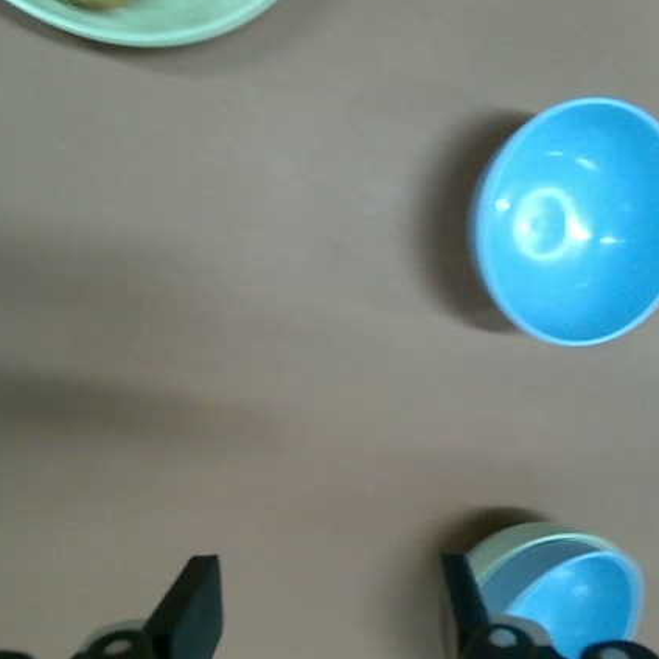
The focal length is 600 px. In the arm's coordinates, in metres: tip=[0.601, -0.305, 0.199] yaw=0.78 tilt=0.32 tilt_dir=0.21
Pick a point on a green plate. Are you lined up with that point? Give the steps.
Green plate: pixel (196, 6)
Spot straight below the gripper: (257, 377)
Offset right in the image ≈ -0.018 m
Offset up in the image ≈ 0.192 m
Image right, in the arm's axes = (cos(yaw), sin(yaw)) = (cos(0.78), sin(0.78)) = (0.711, 0.703)
Image up, in the arm's axes = (-sin(yaw), cos(yaw)) = (-0.703, 0.711)
Move = offset right × image right + offset up × image up = -0.018 × (0.711, 0.703) + 0.192 × (-0.703, 0.711) = (-0.148, 0.124) m
Goal = tip + move = (0.601, -0.305) + (-0.148, 0.124) = (0.453, -0.181) m
Distance to move = √((-0.148)² + 0.124²) = 0.193 m
Lined up (within 0.02 m)? 0.193 ≥ 0.02, so no
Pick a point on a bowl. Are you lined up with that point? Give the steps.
Bowl: pixel (583, 209)
Spot straight below the gripper: (257, 377)
Offset right in the image ≈ 0.207 m
Offset up in the image ≈ 0.091 m
Image right, in the arm's axes = (cos(yaw), sin(yaw)) = (cos(0.78), sin(0.78)) = (0.711, 0.703)
Image up, in the arm's axes = (-sin(yaw), cos(yaw)) = (-0.703, 0.711)
Move = offset right × image right + offset up × image up = 0.207 × (0.711, 0.703) + 0.091 × (-0.703, 0.711) = (0.083, 0.210) m
Goal = tip + move = (0.601, -0.305) + (0.083, 0.210) = (0.684, -0.095) m
Distance to move = √(0.083² + 0.210²) = 0.226 m
Lined up (within 0.02 m)? 0.226 ≥ 0.02, so no
